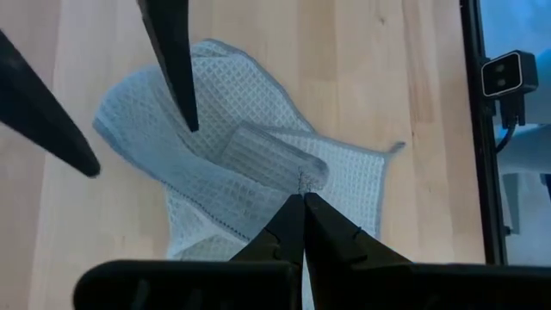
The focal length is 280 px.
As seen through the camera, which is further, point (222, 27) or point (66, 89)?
point (222, 27)

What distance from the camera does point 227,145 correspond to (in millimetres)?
269

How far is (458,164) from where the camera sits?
1.116ft

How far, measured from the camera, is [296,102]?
0.994 feet

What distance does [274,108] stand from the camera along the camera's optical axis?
0.290 meters

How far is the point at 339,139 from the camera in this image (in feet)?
1.011

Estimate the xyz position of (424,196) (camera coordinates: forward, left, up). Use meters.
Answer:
(0.322, -0.170, -0.045)

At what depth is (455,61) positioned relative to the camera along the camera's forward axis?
1.193 ft

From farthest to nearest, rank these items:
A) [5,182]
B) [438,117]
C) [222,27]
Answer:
[438,117] → [222,27] → [5,182]

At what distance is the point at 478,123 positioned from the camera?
348 mm

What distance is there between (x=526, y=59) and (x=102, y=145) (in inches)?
18.14

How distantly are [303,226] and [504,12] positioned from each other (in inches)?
19.12

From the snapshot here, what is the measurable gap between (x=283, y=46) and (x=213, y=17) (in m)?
0.080

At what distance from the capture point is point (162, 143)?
247 millimetres

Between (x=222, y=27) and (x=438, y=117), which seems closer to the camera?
(x=222, y=27)

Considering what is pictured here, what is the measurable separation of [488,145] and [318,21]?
0.853 ft

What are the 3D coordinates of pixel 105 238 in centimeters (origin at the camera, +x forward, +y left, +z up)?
(24.2, 15.1, -7.1)
